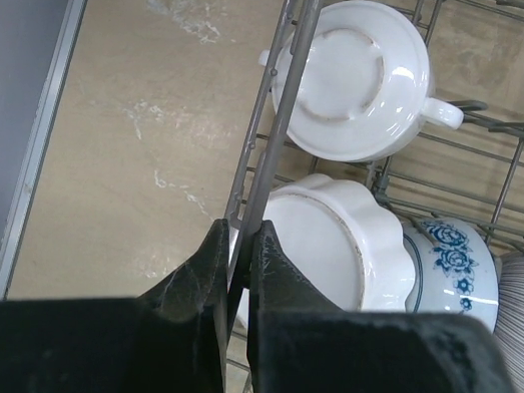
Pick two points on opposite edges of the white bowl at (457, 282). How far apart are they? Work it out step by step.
True span: about 4.8 cm
Edge pixels: (416, 276), (495, 274)
Apparent span = sqrt((495 - 416)^2 + (276 - 274)^2) = 79 px
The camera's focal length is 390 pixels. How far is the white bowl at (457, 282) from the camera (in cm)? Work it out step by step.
Distance from the camera = focal length * true span / apparent span = 390 * 4.8 / 79 = 23.7 cm
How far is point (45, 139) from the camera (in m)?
0.360
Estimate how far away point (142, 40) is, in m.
0.349
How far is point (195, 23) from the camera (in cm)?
34.8
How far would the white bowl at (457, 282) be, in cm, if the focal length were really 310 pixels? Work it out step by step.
Distance from the camera = focal length * true span / apparent span = 310 * 4.8 / 79 = 18.8 cm
